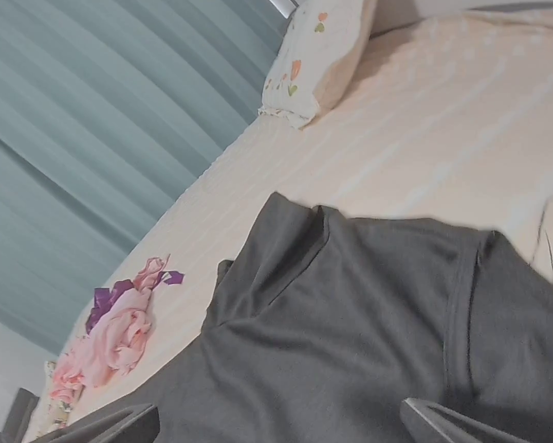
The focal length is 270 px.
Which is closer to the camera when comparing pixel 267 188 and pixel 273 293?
pixel 273 293

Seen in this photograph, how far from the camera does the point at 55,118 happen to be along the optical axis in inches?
47.55

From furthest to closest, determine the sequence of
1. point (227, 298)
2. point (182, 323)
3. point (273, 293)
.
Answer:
point (182, 323) > point (227, 298) > point (273, 293)

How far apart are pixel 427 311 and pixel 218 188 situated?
25.08 inches

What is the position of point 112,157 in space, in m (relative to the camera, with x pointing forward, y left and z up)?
(1.385, 0.929, 0.395)

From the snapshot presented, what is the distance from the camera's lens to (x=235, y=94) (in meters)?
1.399

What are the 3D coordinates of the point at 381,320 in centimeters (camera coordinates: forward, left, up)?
(13.7, -6.0, -5.4)

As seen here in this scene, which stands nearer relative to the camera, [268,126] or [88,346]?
[88,346]

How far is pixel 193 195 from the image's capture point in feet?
3.042

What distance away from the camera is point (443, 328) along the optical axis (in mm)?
113

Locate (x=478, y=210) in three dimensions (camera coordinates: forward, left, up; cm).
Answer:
(15.1, -13.1, 1.2)

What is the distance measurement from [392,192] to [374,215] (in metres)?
0.028

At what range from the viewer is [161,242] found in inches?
31.92

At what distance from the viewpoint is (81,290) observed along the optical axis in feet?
5.381

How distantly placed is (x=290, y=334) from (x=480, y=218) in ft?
0.498

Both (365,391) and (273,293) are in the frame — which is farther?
(273,293)

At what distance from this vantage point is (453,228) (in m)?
0.142

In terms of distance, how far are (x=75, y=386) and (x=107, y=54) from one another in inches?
58.51

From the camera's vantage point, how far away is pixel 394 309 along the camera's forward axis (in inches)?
5.31

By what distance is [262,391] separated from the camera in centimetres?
15.8

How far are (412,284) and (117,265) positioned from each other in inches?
74.91

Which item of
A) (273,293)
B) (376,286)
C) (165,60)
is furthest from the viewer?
(165,60)

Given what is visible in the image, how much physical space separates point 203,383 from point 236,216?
0.283 metres
